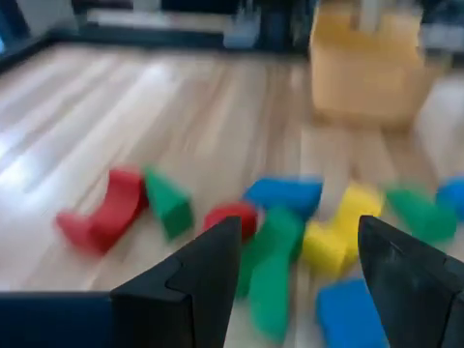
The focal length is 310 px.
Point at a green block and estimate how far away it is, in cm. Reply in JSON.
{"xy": [168, 198], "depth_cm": 21.8}
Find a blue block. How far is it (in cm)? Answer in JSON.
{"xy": [290, 192], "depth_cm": 24.4}
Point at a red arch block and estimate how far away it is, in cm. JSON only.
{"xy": [95, 231], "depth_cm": 20.3}
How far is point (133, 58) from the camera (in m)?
0.483
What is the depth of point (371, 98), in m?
0.321
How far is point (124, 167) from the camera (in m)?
0.287
